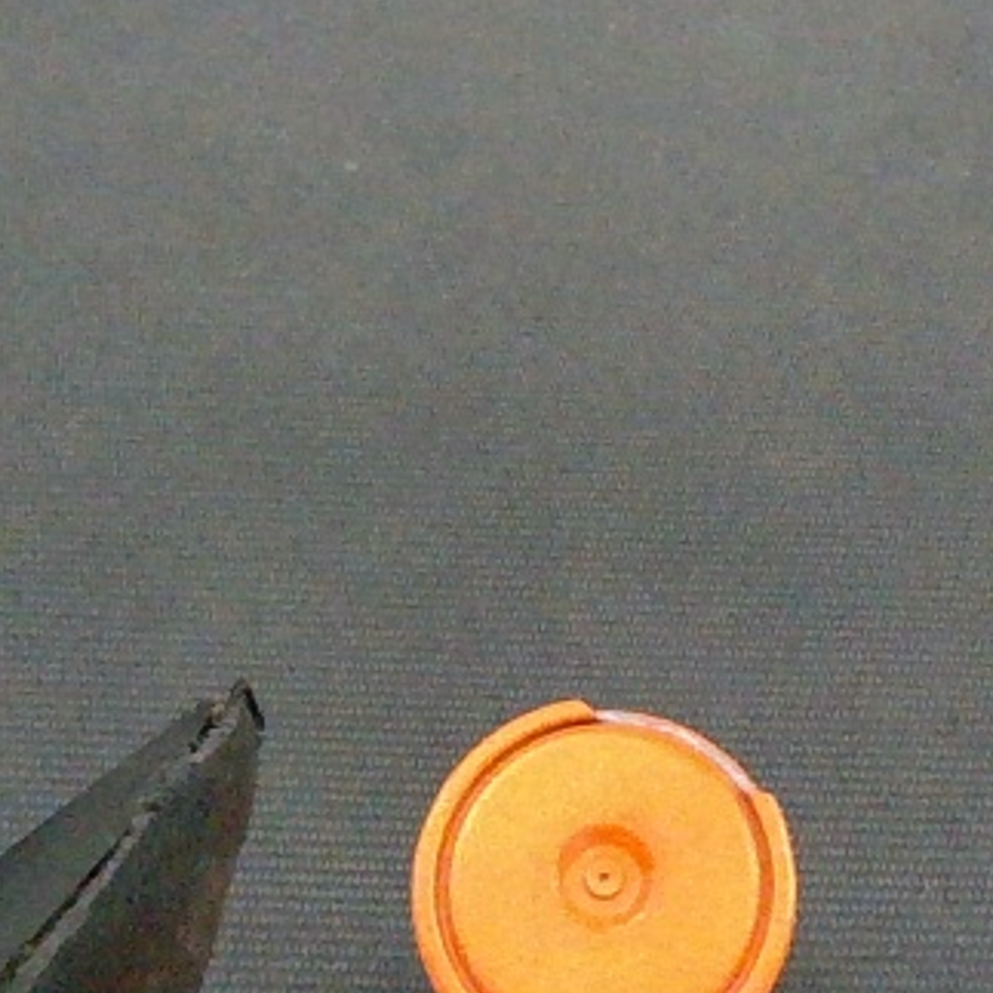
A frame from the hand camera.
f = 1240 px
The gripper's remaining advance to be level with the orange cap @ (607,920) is 20 mm.
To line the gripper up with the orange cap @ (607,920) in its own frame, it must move 47 mm down.
